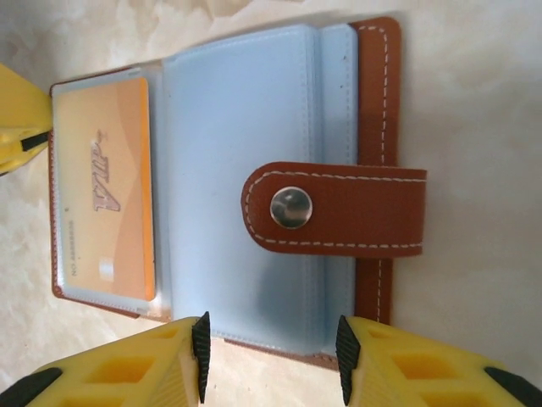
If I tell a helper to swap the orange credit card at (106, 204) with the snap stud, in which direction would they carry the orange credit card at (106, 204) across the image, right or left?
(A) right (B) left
(A)
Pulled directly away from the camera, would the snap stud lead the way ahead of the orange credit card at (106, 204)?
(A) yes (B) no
(B)
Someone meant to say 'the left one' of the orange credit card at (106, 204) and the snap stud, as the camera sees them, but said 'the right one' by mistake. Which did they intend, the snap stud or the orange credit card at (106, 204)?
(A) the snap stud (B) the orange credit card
(B)
